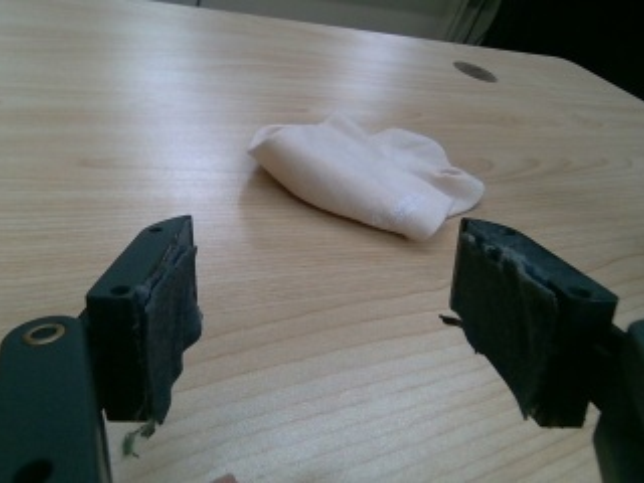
From the look of it, the point at <333, 451> is 5.0 inches from the camera.
From the look of it, the point at <566, 127> is 16.4 inches from the camera.
From the look of it, the point at <117, 363> is 2.7 inches from the camera.
